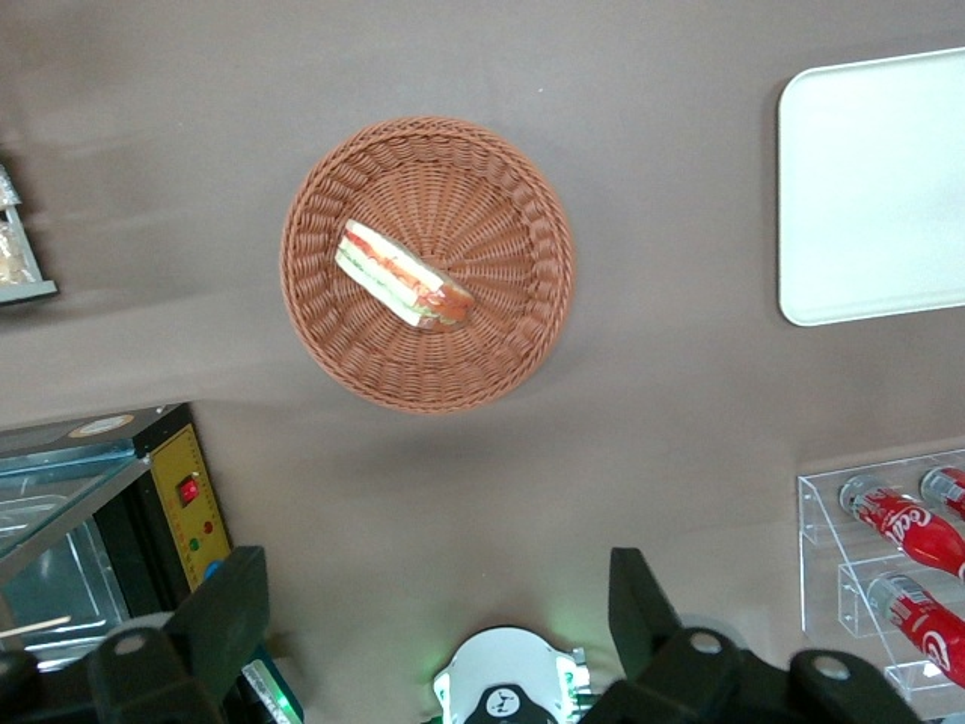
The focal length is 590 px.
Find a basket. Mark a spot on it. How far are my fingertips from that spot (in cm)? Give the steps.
Where the fingertips would meet: pixel (443, 557), depth: about 16.3 cm
Basket: pixel (513, 325), depth: about 63.3 cm
Ahead = object depth - fingertip depth = 63.3 - 16.3 = 47.0 cm
Right of the fingertips: about 4.1 cm
Down from the fingertips: about -10.1 cm
Total distance = sqrt(ahead^2 + right^2 + down^2) = sqrt(47.0^2 + 4.1^2 + (-10.1)^2) = 48.2 cm
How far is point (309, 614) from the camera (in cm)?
74.4
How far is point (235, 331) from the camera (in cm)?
64.8
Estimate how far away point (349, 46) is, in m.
0.577
